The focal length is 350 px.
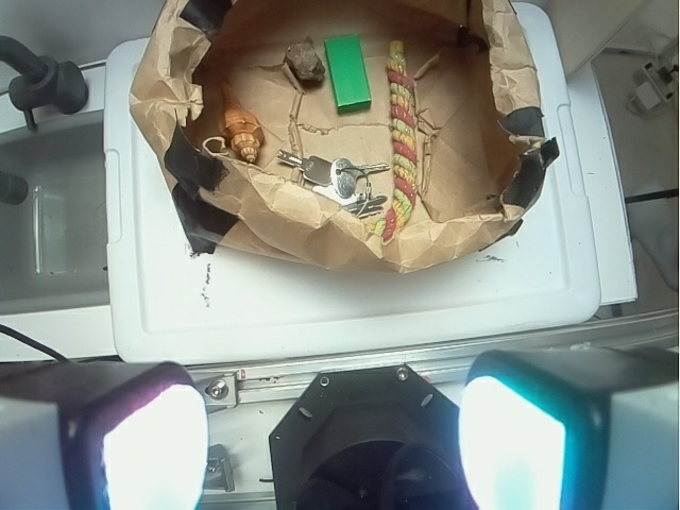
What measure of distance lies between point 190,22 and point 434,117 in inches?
7.70

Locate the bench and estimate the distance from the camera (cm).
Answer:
(351, 308), 29.1 cm

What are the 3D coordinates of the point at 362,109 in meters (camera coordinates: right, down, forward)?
(0.034, -0.128, 0.297)

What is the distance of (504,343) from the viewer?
292 mm

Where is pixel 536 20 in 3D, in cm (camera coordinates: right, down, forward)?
(19.1, -21.4, 28.9)

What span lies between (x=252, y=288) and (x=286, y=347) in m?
0.057

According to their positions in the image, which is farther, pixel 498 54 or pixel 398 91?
pixel 398 91

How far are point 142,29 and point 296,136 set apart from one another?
0.192m

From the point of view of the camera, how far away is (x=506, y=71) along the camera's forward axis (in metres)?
0.199

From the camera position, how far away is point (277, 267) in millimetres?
295

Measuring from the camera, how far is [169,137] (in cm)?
20.0

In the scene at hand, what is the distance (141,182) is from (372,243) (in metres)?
0.231

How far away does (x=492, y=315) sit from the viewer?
28.7cm

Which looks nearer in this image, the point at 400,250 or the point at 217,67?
the point at 400,250

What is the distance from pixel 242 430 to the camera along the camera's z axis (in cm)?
30.1

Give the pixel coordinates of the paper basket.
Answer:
[320,239]

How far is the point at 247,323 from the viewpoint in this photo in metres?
0.294

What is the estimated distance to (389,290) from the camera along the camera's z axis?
29.1 cm
